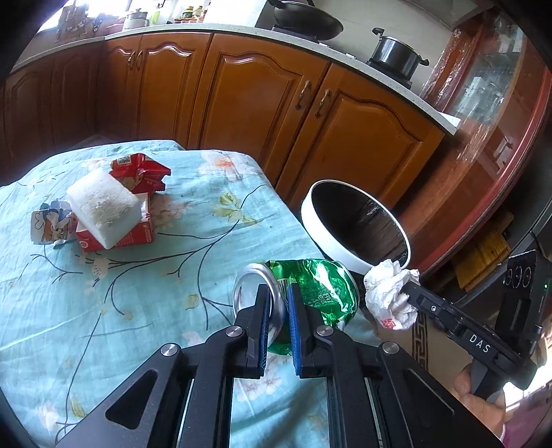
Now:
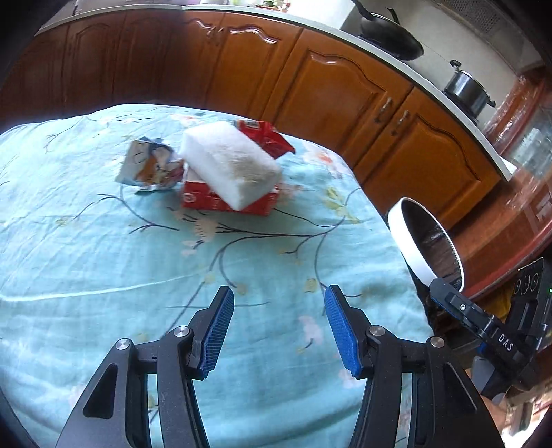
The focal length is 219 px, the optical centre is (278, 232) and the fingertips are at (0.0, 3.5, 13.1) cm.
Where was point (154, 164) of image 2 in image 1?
[50, 225]
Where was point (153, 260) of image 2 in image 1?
[67, 301]
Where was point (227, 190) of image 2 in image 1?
[96, 234]
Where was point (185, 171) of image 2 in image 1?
[78, 222]
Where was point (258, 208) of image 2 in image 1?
[140, 238]
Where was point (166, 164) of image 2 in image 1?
[57, 223]
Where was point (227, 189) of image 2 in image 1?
[96, 233]
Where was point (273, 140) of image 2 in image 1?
[146, 169]
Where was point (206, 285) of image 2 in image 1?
[103, 316]
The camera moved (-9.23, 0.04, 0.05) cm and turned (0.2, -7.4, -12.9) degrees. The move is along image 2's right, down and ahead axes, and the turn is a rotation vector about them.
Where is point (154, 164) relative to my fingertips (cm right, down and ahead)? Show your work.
Match in image 1: (50, 225)
Lens distortion: too large to triangulate
Depth by eye: about 13.7 cm
Right of the camera: about -9.1 cm
Down from the camera: about -5.0 cm
From the fingertips = (right, down, depth) - fingertips = (-9.1, -5.0, 13.7) - (0.0, 3.5, 13.1) = (-9.1, -8.5, 0.6) cm
Between the fingers? no
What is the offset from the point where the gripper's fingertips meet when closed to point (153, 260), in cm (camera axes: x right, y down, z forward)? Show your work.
Match in image 1: (67, 301)
Lens distortion: too large to triangulate
Depth by eye: about 14.4 cm
Right of the camera: about -9.4 cm
Down from the camera: about 2.1 cm
From the fingertips = (right, down, depth) - fingertips = (-9.4, 2.1, 14.4) - (0.0, 3.5, 13.1) = (-9.4, -1.4, 1.3) cm
Between the fingers? no
